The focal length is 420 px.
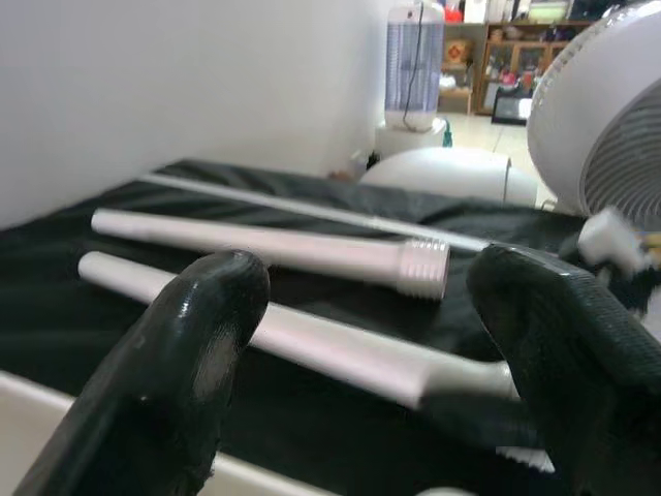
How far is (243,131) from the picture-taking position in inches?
32.97

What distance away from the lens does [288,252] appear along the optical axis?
41.8cm

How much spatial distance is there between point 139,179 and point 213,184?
0.386ft

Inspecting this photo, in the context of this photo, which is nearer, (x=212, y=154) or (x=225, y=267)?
(x=225, y=267)

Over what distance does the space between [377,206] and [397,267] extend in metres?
0.185

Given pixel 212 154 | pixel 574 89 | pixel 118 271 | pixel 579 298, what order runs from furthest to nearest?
pixel 212 154, pixel 574 89, pixel 118 271, pixel 579 298

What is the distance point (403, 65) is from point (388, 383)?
1213 mm

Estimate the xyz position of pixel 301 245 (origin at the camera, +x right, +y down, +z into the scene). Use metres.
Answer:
(-0.037, 0.000, 0.418)

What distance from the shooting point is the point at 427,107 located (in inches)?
53.14

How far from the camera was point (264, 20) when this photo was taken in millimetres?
815

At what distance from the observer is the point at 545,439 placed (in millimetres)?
72

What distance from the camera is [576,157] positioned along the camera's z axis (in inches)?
22.18

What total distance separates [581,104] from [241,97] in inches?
23.06

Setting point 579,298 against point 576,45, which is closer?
point 579,298

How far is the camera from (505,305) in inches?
3.37

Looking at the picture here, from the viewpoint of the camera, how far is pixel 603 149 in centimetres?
53.0

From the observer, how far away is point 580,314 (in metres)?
0.066

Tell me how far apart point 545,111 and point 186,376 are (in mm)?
647

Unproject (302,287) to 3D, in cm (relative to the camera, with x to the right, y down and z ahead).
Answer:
(-3.4, 4.0, 39.6)

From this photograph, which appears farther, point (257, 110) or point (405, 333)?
point (257, 110)

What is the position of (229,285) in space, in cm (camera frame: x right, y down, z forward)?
(-2.1, 0.8, 8.0)

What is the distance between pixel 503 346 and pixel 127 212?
1.753ft

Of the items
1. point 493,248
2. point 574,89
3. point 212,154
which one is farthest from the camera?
point 212,154
